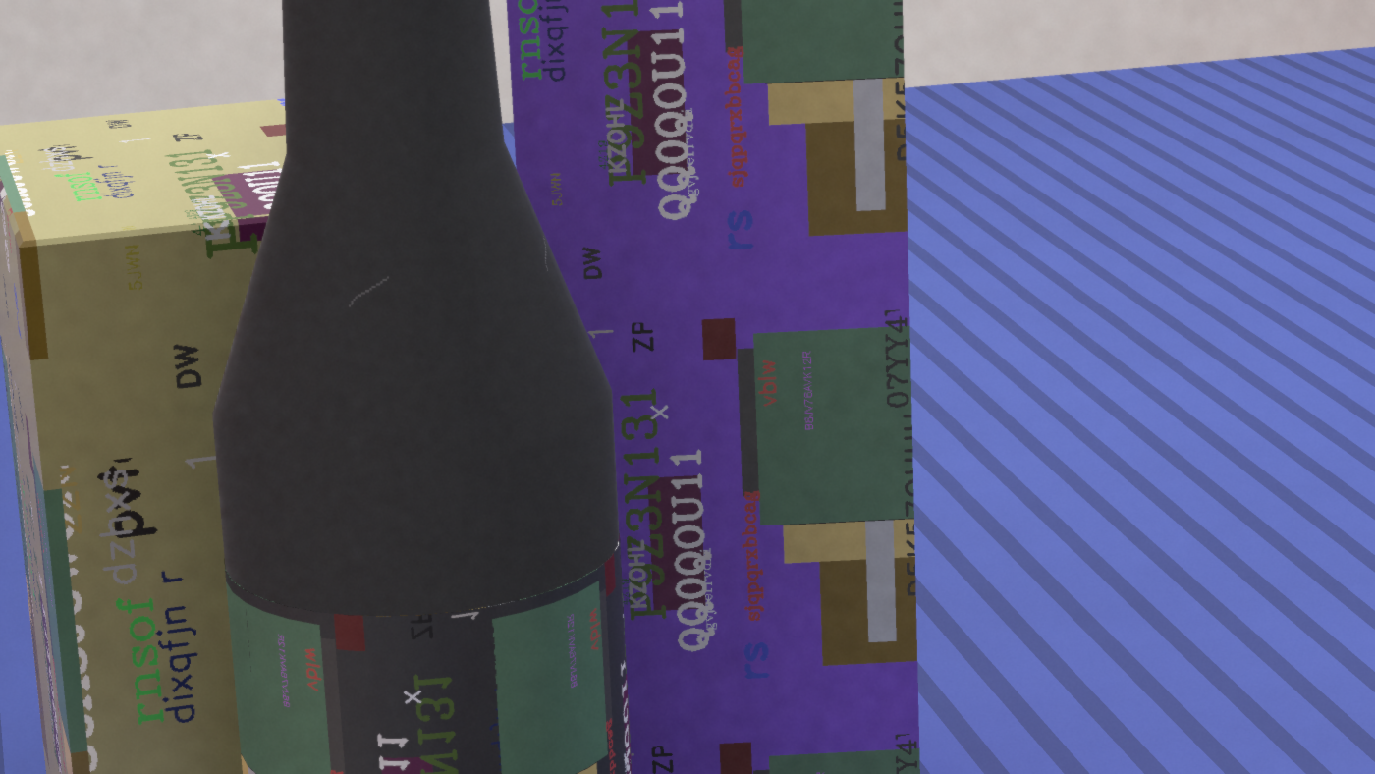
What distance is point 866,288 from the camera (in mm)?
537

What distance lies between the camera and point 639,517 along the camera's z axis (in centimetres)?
54.7

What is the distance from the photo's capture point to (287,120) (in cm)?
48.0

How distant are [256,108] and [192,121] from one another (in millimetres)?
14

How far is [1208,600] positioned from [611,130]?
310mm

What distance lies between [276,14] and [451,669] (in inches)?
99.92

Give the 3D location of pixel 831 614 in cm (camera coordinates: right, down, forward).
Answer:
(2.4, 3.8, 55.3)

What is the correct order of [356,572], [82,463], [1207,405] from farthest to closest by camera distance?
[1207,405] > [82,463] > [356,572]

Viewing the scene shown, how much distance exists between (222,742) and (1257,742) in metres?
0.260

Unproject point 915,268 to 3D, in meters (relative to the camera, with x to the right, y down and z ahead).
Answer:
(0.076, -0.039, 1.100)

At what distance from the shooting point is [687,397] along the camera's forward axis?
0.541m

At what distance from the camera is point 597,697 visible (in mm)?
495

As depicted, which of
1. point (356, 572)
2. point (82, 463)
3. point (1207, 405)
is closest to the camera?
point (356, 572)

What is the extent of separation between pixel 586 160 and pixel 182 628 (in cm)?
10.0

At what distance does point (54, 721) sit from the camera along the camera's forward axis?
1.886 ft

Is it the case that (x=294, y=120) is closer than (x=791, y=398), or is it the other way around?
(x=294, y=120)

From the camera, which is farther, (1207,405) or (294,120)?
(1207,405)

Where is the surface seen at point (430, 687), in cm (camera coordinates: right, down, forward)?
(-3.7, 4.3, 47.8)

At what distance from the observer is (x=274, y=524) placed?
47.8 cm

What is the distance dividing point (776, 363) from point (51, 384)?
116 millimetres

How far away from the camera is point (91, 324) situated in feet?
1.693

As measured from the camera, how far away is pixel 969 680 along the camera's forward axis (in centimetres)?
74.9
